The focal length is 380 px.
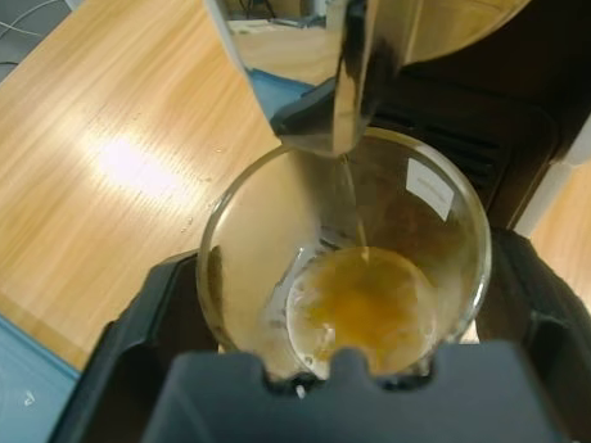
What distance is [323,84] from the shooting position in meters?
0.07

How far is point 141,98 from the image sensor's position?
312 mm

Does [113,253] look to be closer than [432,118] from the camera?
No

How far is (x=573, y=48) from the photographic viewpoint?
6.6 centimetres

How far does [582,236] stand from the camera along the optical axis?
185mm

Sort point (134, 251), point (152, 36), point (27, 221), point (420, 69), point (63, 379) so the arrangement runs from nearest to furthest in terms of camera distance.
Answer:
point (420, 69)
point (63, 379)
point (134, 251)
point (27, 221)
point (152, 36)

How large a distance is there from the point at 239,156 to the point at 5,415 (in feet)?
0.64

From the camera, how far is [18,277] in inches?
9.94

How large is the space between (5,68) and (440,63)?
87.07 inches

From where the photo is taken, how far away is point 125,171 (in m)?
0.28

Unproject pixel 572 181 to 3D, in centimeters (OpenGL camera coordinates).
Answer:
(15.5, 2.3, -20.2)

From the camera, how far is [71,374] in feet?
0.67

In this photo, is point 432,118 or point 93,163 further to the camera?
point 93,163

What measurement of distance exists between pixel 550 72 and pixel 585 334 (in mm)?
51

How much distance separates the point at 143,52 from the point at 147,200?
0.480 feet

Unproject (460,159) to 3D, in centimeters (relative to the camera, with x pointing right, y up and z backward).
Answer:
(4.4, 1.7, -10.1)

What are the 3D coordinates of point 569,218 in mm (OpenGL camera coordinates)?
(147, 2, -191)

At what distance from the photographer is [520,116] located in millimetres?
82

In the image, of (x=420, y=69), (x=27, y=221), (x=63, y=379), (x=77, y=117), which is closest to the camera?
(x=420, y=69)

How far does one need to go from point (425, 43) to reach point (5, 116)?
1.201 feet

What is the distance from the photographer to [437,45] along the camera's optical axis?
71 mm

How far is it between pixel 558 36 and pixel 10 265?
30.1cm

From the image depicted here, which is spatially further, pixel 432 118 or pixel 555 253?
pixel 555 253
